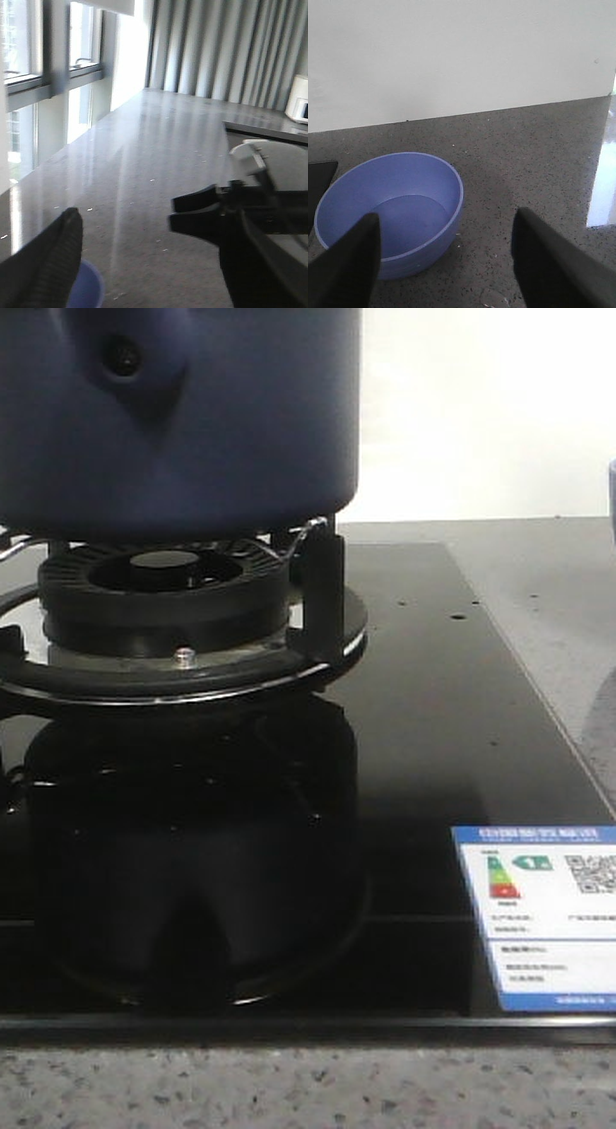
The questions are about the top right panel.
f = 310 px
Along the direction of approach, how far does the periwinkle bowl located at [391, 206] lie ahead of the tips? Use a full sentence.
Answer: In the gripper's forward direction, the gap from the tips to the periwinkle bowl located at [391, 206] measures 24.3 cm.
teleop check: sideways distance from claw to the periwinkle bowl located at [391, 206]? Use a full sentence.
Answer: The off-center distance of the periwinkle bowl located at [391, 206] from the gripper centerline is 6.9 cm to the left.
